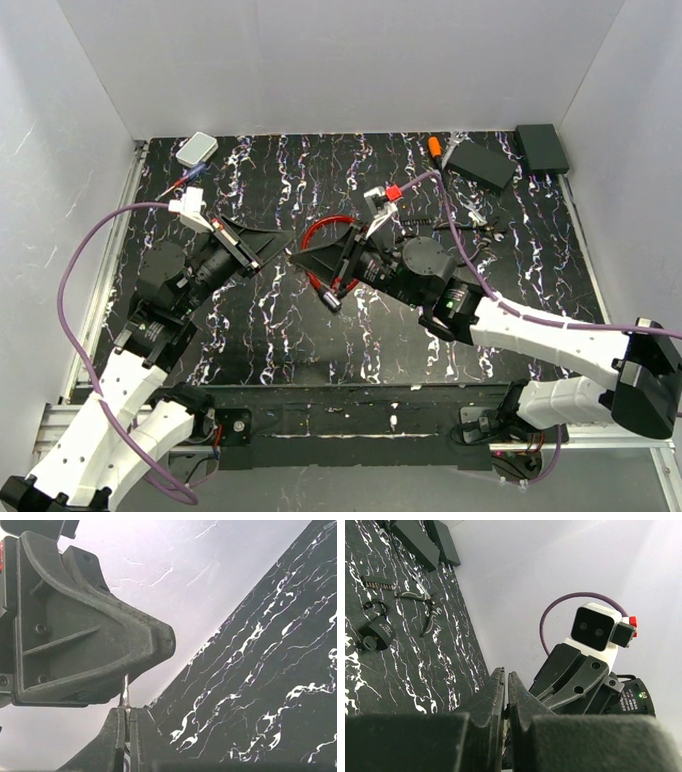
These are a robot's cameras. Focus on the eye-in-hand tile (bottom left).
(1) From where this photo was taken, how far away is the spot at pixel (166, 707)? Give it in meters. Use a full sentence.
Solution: The spot at pixel (166, 707) appears at a camera distance of 0.665 m.
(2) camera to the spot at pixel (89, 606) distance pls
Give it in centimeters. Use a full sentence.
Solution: The depth of the spot at pixel (89, 606) is 15.9 cm.
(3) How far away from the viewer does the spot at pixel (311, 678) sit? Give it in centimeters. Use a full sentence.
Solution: Relative to the camera, the spot at pixel (311, 678) sits at a depth of 48.0 cm.
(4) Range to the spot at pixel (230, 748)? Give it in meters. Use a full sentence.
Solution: The spot at pixel (230, 748) appears at a camera distance of 0.501 m.
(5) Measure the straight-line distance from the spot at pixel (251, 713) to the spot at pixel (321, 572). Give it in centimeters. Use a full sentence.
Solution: Taking depth into account, the spot at pixel (251, 713) and the spot at pixel (321, 572) are 26.9 cm apart.
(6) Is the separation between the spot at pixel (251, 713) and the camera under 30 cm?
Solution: no
